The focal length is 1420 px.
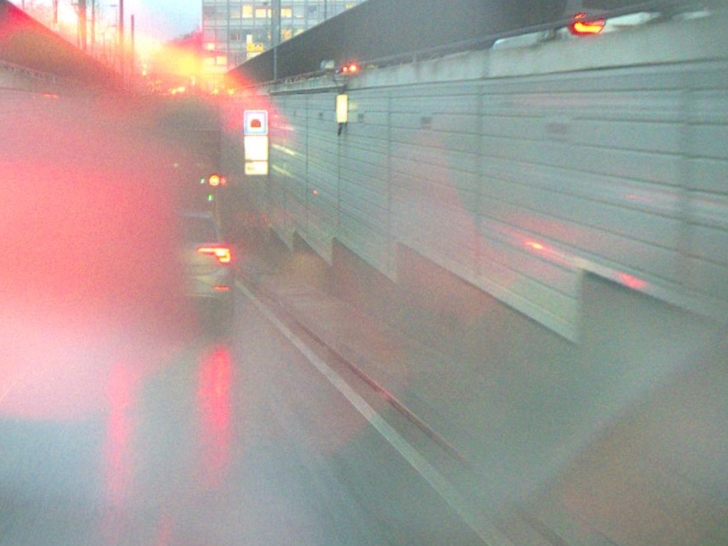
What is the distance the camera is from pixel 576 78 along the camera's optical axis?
9980 millimetres

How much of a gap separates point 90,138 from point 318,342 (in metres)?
7.84

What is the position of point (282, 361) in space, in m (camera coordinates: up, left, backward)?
(-2.20, 2.15, -37.30)

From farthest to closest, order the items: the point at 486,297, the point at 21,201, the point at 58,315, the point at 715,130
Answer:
the point at 21,201
the point at 58,315
the point at 486,297
the point at 715,130

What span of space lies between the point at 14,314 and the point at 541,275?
902cm

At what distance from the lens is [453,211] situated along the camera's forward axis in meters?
14.4

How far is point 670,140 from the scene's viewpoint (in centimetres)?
831

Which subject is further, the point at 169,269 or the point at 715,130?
the point at 169,269

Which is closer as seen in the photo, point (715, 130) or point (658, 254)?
point (715, 130)

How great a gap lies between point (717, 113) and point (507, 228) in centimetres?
450

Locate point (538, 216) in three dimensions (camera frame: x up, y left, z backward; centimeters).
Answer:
(42, -131, -1101)

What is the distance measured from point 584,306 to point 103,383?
874 centimetres

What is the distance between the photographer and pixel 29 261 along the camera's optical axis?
20.7 metres

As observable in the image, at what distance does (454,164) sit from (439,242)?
1.16 metres

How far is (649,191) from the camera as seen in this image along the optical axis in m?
8.65

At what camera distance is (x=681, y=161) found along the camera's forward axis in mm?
8150

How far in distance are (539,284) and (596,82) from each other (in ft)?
6.30

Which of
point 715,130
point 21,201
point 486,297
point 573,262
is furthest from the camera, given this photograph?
point 21,201

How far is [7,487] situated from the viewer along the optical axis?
282 inches

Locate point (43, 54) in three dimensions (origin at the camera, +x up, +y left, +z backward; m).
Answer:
(3.83, 5.90, -25.58)

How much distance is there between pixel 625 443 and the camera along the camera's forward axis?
8.78 meters

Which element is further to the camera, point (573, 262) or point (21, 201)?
point (21, 201)

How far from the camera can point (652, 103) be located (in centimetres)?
852
